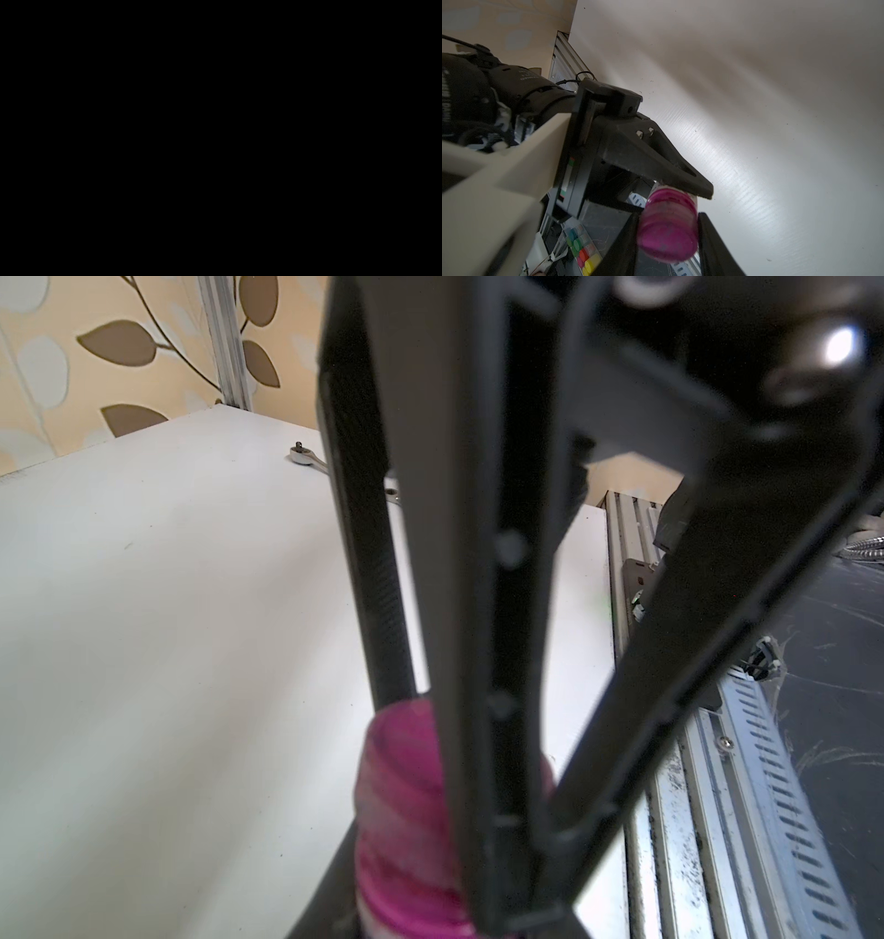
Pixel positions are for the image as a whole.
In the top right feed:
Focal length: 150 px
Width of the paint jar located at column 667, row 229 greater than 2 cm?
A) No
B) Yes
B

